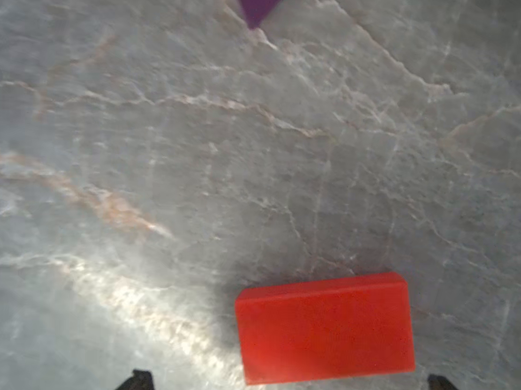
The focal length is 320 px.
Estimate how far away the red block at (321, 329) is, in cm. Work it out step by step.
Physical size: about 5.7 cm
Opposite edges: (240, 338), (410, 320)
Size in the image = sqrt((410 - 240)^2 + (338 - 320)^2) = 171 px
Distance from the camera = focal length * physical size / size in the image = 320 * 5.7 / 171 = 10.7 cm
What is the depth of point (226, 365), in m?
0.13
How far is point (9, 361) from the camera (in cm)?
13.6
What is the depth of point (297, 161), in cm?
11.9
